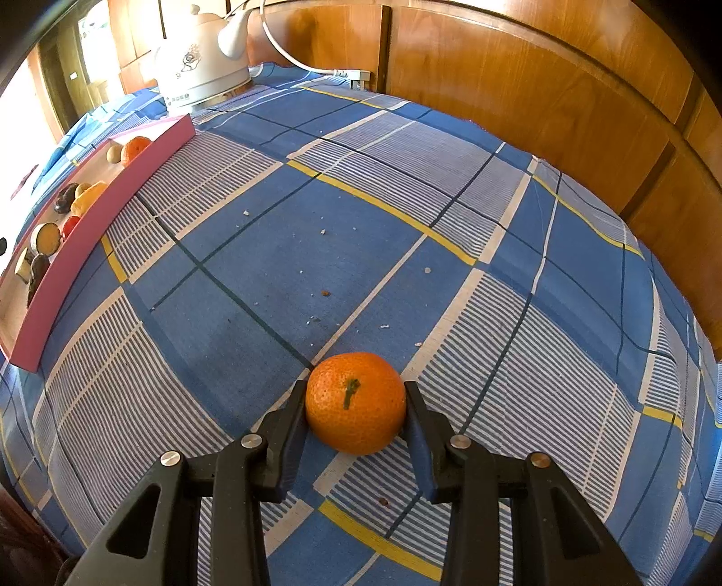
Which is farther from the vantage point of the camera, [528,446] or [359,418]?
[528,446]

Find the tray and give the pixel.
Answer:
(81, 235)

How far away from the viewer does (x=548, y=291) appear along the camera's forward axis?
0.502 feet

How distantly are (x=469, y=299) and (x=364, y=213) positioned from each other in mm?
86

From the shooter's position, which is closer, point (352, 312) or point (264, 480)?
point (264, 480)

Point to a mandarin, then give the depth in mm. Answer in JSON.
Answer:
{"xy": [356, 402], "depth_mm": 92}

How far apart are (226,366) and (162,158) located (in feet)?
0.78

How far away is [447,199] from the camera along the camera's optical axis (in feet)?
0.61

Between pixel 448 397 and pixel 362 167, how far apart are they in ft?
0.58

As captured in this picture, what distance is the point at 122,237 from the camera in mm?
157

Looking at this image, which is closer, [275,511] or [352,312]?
[275,511]

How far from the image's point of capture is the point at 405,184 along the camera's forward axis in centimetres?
19.1

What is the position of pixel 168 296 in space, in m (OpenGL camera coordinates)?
(-0.113, 0.011, -0.139)

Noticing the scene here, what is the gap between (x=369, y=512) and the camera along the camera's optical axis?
97 mm

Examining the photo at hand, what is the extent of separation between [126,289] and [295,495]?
0.538 feet

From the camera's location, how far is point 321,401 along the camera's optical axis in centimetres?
9.5

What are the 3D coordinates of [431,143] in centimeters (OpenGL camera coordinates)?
(7.3, 16.7, -22.5)

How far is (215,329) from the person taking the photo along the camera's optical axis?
5.22 inches

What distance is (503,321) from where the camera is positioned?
142 millimetres
